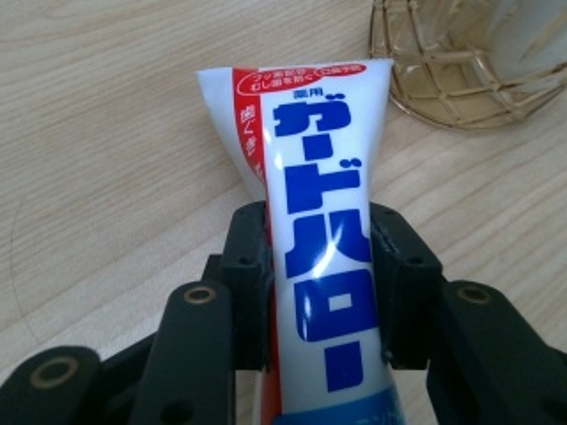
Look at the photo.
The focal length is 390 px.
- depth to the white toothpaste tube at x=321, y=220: 3.3 inches
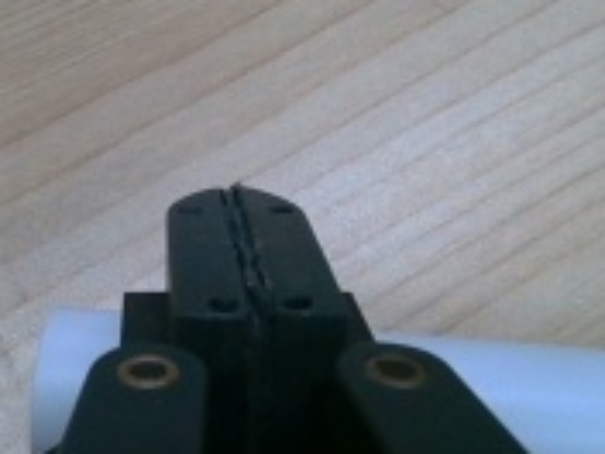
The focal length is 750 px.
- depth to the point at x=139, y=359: 2.9 inches
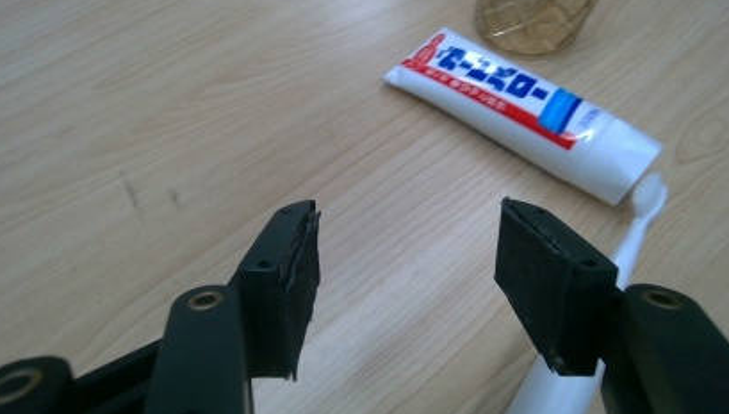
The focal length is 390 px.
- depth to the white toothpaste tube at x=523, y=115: 8.0 inches
